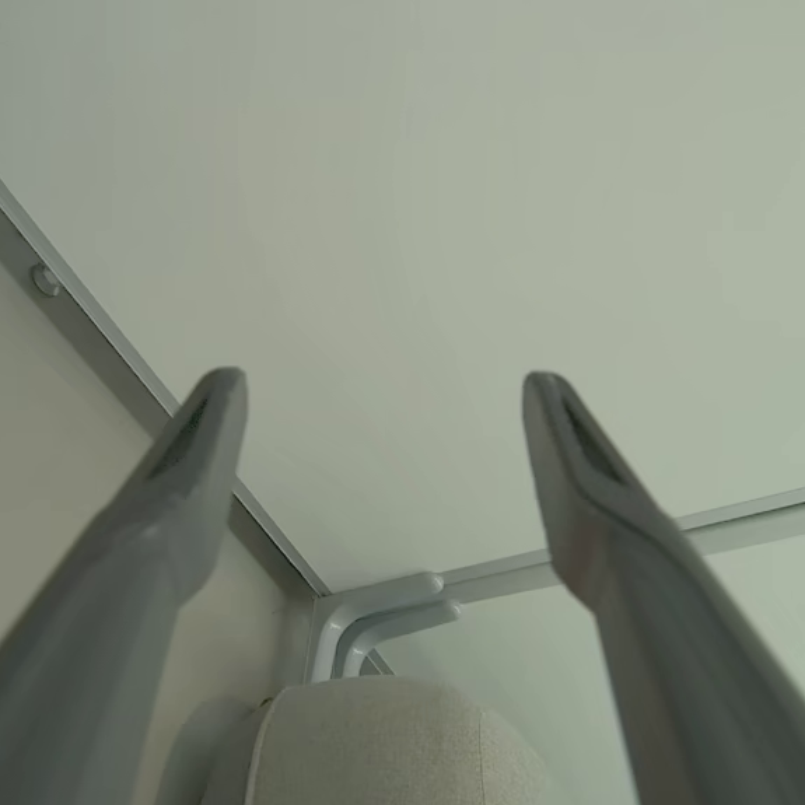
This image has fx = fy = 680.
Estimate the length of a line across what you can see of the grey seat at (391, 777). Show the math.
Physical span: about 32.9 cm
Opposite edges: (209, 777), (548, 777)
Apparent span = 548 - 209 = 339 px
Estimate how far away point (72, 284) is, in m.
0.682
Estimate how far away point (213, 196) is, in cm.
61.6
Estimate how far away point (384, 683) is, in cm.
67.2
